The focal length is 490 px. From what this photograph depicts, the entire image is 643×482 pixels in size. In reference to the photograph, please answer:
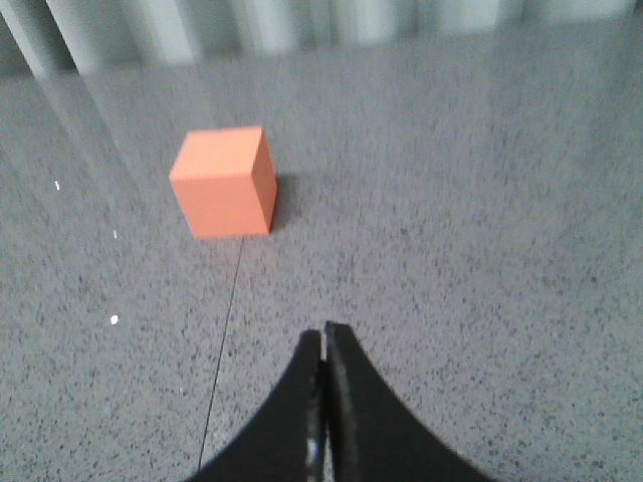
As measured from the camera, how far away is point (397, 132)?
1.534ft

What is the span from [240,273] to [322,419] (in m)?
0.277

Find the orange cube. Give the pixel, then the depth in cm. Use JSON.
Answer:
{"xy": [224, 182], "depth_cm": 35.1}

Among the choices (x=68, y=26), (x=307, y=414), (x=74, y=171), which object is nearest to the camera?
(x=307, y=414)

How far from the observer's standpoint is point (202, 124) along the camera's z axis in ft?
1.716

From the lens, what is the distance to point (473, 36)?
0.604m

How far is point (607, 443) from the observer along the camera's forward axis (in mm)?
244

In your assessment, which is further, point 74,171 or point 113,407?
point 74,171

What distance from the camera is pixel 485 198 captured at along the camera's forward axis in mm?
385

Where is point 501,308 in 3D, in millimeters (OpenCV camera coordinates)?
(114, 49, 309)

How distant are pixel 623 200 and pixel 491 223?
0.322ft

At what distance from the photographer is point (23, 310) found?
35.6 cm

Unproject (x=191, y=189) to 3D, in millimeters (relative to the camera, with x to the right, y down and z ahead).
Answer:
(-91, -29, 357)

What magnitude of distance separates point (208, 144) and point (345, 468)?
33.6 cm

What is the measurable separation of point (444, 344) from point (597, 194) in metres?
0.182

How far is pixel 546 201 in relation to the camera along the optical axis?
374 millimetres

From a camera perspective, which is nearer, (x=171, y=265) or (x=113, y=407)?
(x=113, y=407)

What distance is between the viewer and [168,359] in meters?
0.310
